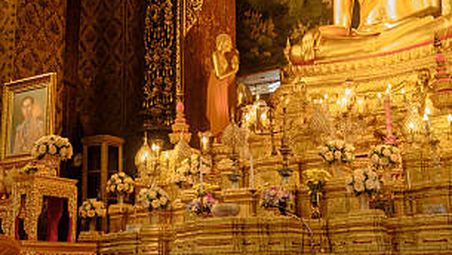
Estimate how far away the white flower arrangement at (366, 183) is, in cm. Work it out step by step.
Edges: (346, 182), (381, 182)
Physical size ≈ 24.7 cm
Size in the image = 381 - 346 = 35 px
Focal length ≈ 670 px
Distance from the camera = focal length * physical size / size in the image = 670 * 24.7 / 35 = 472.8 cm
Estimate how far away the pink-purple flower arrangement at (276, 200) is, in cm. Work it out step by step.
Edges: (261, 200), (292, 200)
Physical size ≈ 22.3 cm
Size in the image = 292 - 261 = 31 px
Distance from the camera = focal length * physical size / size in the image = 670 * 22.3 / 31 = 482.0 cm
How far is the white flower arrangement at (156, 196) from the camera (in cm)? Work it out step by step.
Edges: (137, 200), (171, 200)
Physical size ≈ 27.8 cm
Size in the image = 171 - 137 = 34 px
Distance from the camera = focal length * physical size / size in the image = 670 * 27.8 / 34 = 547.8 cm
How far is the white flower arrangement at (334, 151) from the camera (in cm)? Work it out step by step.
Edges: (319, 153), (354, 152)
Physical size ≈ 27.4 cm
Size in the image = sqrt((354 - 319)^2 + (153 - 152)^2) = 35 px
Distance from the camera = focal length * physical size / size in the image = 670 * 27.4 / 35 = 524.5 cm
